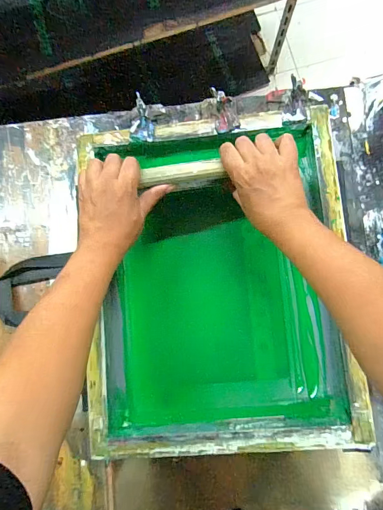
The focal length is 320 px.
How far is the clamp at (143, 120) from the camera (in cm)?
50.0
